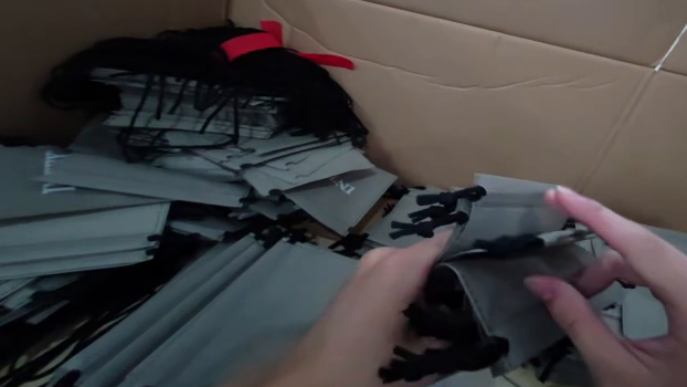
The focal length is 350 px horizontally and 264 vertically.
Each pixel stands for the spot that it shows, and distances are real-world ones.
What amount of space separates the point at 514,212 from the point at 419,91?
0.417m

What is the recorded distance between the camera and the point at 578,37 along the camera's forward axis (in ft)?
1.279

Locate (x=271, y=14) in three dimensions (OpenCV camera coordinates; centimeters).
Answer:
(-13.3, -40.0, 58.6)

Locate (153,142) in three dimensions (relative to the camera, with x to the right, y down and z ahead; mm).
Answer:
(-221, -90, 517)

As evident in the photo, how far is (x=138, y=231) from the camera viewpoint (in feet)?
1.472

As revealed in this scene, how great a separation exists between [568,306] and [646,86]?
1.618 ft

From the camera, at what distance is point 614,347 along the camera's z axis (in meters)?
0.157

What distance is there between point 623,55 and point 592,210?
45.7 cm

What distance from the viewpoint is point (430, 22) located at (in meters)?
0.477

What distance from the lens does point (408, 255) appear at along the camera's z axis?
0.694ft

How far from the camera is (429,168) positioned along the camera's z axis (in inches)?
26.08

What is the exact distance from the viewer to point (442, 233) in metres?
0.217

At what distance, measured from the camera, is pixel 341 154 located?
22.65 inches

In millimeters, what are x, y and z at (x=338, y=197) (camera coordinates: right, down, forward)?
(-5, 6, 560)

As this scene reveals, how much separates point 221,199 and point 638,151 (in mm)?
613

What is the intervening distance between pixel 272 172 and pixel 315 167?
0.184ft

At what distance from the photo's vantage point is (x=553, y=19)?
38.7 centimetres

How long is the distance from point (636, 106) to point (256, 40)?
626 mm
